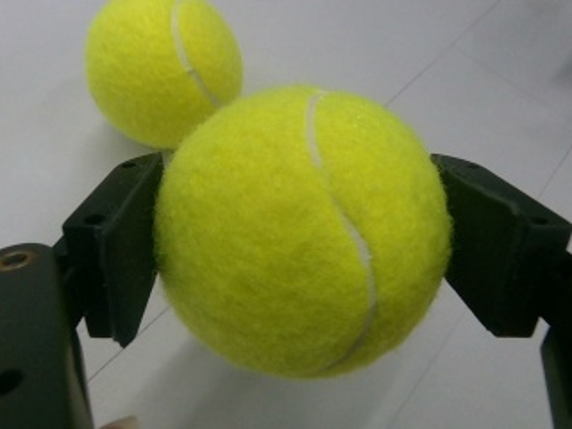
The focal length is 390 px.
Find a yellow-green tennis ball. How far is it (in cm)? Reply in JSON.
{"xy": [163, 58], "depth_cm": 14.1}
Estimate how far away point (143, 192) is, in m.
0.093
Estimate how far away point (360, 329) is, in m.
0.079
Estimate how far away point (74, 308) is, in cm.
7.6
